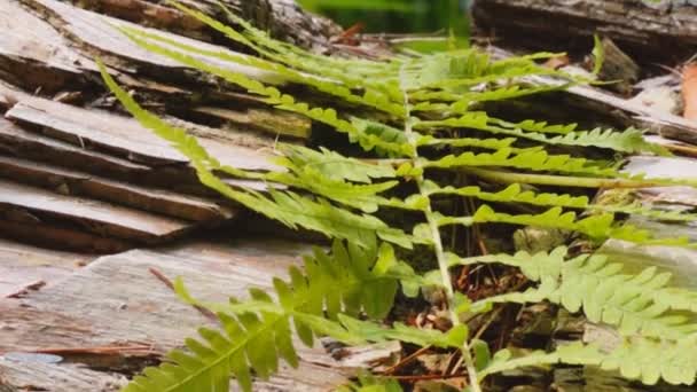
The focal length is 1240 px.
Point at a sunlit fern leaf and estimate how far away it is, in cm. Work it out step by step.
Pixel: (272, 202)
Opposite edges: (102, 73), (409, 245)
Size in the image = √((409 − 102)² + (245 − 73)²) = 352 px
True size ≈ 14.4 cm
Depth = focal length × true size ÷ size in the image = 1240 × 14.4 ÷ 352 = 50.7 cm
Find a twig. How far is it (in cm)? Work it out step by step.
Pixel: (172, 288)
Opposite edges: (148, 268), (217, 321)
Size in the image = √((217 − 148)² + (321 − 268)²) = 87 px
True size ≈ 3.9 cm
Depth = focal length × true size ÷ size in the image = 1240 × 3.9 ÷ 87 = 55.6 cm
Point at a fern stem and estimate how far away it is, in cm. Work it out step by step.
Pixel: (561, 179)
Opposite edges: (464, 170), (664, 186)
Size in the image = √((664 − 464)² + (186 − 170)²) = 201 px
True size ≈ 10.1 cm
Depth = focal length × true size ÷ size in the image = 1240 × 10.1 ÷ 201 = 62.3 cm
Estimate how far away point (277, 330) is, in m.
0.471
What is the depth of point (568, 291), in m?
0.496
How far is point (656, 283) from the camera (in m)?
0.490
